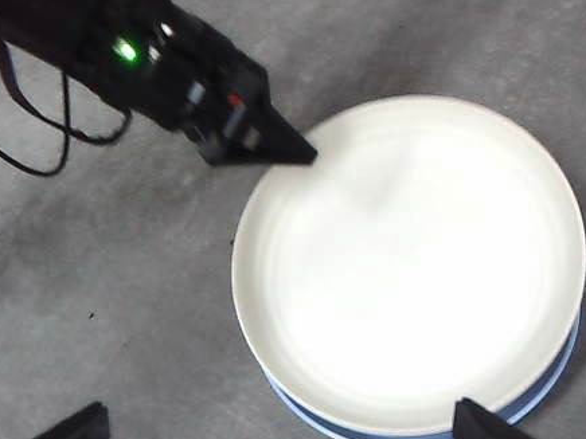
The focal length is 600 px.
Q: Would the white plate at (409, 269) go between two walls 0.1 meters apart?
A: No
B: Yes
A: A
